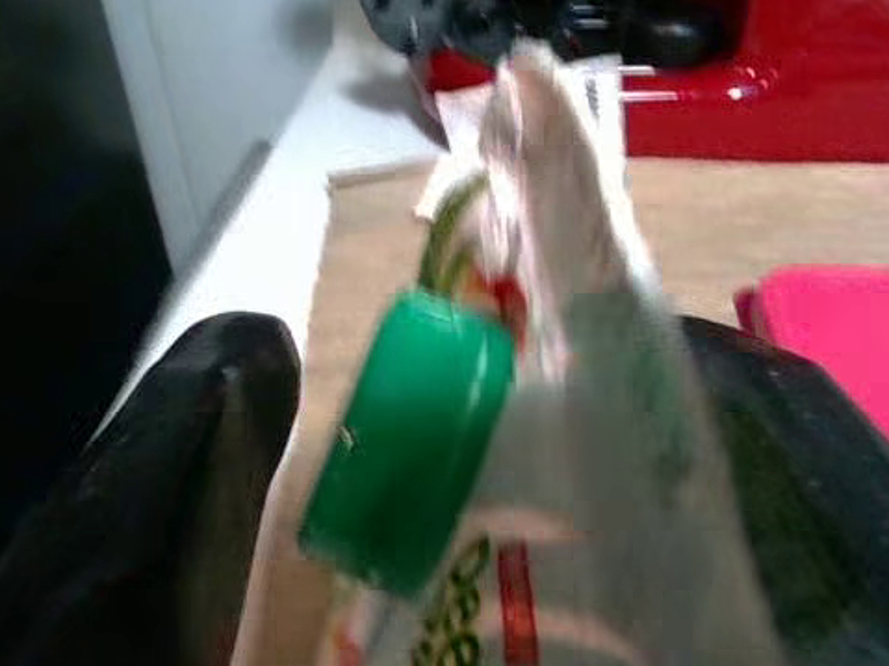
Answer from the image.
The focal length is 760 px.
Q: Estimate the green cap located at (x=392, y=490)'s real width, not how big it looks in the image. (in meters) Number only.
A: 0.02
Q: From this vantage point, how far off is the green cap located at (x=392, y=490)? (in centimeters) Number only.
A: 9
